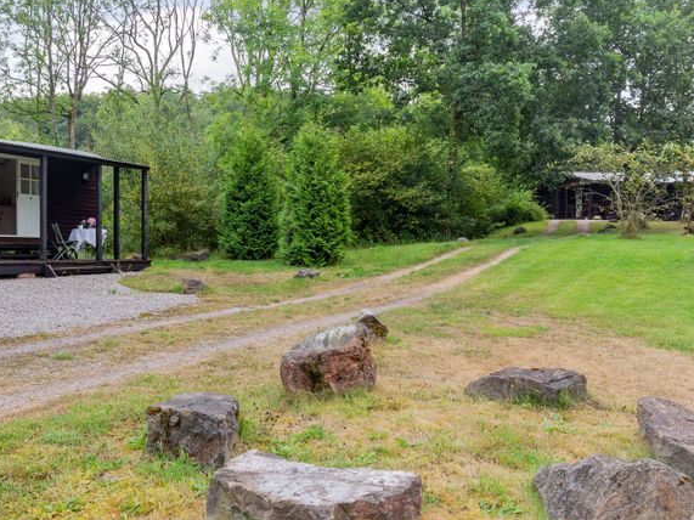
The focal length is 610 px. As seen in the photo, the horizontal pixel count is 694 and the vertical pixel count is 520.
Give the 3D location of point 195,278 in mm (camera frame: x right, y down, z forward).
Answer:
(-3570, 407, 13800)

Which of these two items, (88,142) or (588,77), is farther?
(88,142)

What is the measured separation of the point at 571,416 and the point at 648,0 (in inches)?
1193

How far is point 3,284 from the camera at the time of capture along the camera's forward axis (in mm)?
12048

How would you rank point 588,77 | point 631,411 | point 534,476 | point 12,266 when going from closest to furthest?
point 534,476, point 631,411, point 12,266, point 588,77

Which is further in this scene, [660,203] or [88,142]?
[88,142]

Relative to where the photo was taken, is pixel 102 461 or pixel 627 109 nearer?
pixel 102 461

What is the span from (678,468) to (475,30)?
2185 centimetres

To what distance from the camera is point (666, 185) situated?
1157 inches

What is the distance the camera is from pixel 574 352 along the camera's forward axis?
25.9 feet

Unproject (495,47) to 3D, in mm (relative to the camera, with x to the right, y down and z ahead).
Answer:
(5544, -8197, 23644)

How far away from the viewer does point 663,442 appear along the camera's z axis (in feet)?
13.7

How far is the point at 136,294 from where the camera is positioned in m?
12.2

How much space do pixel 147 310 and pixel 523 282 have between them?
823cm

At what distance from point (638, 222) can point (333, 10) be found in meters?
14.4

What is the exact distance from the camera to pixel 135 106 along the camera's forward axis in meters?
29.7

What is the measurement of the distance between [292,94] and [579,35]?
1130cm

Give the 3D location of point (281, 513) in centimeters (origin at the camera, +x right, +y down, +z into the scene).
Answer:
(-31, 112, 275)

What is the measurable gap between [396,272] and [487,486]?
1300 centimetres

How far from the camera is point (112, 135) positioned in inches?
871

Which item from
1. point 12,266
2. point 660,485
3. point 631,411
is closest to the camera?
point 660,485

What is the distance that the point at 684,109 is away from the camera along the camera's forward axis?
27.5m

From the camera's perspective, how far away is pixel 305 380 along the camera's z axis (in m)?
5.42
